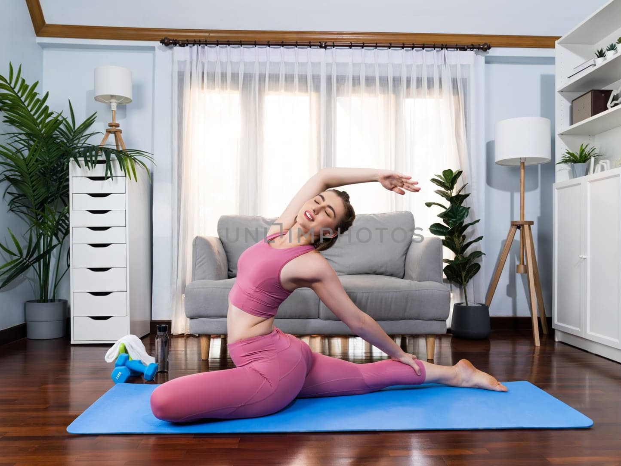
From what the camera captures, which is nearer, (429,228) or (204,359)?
(204,359)

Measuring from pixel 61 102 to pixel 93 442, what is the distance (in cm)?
335

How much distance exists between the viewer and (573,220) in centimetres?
326

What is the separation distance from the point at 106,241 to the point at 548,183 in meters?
3.57

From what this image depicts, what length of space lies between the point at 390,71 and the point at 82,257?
2.75 meters

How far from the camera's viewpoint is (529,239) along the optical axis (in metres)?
3.64

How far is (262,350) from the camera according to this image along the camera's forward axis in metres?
1.79

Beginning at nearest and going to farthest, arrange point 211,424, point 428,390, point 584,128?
point 211,424
point 428,390
point 584,128

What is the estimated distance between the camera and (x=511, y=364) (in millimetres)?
2792

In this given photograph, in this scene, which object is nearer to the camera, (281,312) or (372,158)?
(281,312)

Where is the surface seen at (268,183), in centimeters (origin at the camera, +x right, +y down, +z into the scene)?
(-34, -40, 405)

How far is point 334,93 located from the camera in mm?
4055

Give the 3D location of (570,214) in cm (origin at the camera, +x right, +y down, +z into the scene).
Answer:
(176, -12, 331)

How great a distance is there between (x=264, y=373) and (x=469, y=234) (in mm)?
2709

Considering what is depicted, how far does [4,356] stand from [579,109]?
4.10 meters

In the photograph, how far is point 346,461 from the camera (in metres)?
1.49

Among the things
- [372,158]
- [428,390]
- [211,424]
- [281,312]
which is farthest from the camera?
[372,158]

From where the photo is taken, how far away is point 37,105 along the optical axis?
389 centimetres

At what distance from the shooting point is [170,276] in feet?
13.3

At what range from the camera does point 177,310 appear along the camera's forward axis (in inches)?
155

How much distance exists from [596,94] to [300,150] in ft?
7.10

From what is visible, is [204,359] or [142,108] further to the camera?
[142,108]

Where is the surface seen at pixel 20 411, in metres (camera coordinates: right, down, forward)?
(-1.16, 0.71, 2.00)
